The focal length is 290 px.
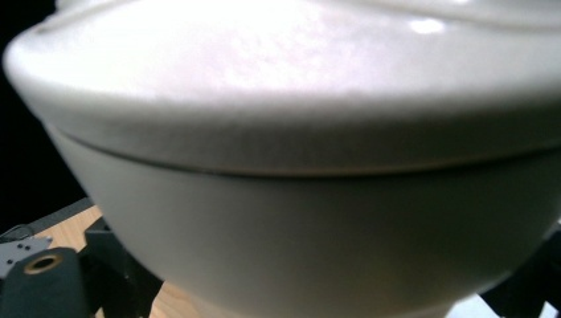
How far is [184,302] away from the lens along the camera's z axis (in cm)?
38.5

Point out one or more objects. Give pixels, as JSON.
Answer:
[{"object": "cup", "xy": [285, 219]}]

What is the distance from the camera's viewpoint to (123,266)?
7.4cm

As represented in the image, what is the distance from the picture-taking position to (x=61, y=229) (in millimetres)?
499

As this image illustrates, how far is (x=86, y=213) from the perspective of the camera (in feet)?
1.739
